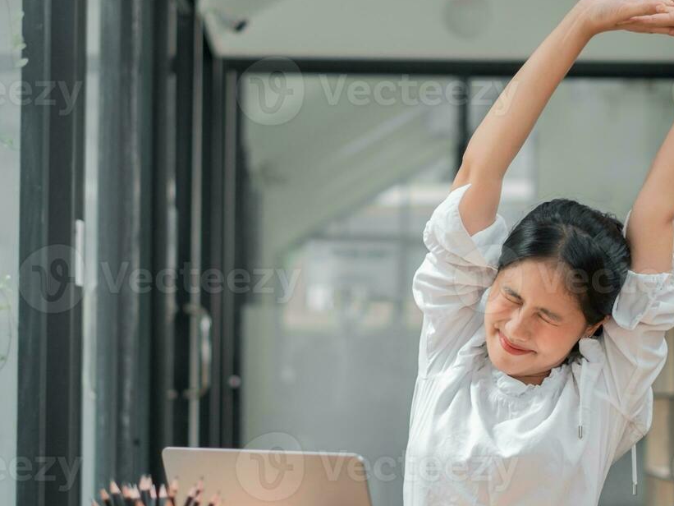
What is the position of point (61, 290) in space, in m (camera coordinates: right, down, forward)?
(-0.57, 0.08, 2.61)

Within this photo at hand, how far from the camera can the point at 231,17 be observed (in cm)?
519

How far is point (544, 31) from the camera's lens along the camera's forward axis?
5.90m

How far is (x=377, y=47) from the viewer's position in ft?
19.5

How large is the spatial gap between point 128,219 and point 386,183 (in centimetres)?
265

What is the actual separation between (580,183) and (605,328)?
4.13 metres

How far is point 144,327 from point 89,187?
1000mm

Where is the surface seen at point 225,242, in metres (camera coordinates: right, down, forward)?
(-0.52, -0.05, 5.90)

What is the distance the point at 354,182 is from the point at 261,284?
0.65 meters

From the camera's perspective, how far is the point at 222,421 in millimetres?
5797

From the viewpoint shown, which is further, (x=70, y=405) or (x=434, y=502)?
(x=70, y=405)

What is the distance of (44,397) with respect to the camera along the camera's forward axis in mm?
2573

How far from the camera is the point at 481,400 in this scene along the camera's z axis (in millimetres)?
1832

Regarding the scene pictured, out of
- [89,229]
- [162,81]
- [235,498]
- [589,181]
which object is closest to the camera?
[235,498]

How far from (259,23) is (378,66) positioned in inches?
23.1

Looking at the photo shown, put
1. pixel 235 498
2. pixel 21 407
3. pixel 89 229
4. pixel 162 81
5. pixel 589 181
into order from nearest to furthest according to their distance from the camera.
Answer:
1. pixel 235 498
2. pixel 21 407
3. pixel 89 229
4. pixel 162 81
5. pixel 589 181

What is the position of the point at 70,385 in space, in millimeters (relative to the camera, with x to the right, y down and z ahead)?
(-546, 271, 2582)

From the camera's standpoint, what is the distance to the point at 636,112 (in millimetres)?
5906

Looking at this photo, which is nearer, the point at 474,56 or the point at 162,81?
the point at 162,81

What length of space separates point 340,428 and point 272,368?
0.42m

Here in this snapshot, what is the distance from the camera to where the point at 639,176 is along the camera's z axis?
5.86 meters

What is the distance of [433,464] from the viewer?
70.7 inches

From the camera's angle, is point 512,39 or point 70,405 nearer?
point 70,405
